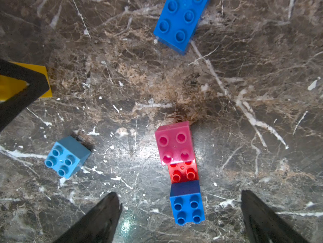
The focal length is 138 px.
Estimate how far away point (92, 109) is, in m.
0.16
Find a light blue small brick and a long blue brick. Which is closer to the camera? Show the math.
Light blue small brick: at (66, 157), depth ≈ 15.4 cm
Long blue brick: at (179, 21), depth ≈ 12.1 cm
Compare the depths: 12.1 < 15.4
Closer to the camera: long blue brick
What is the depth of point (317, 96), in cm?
14.7
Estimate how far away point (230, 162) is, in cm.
16.9
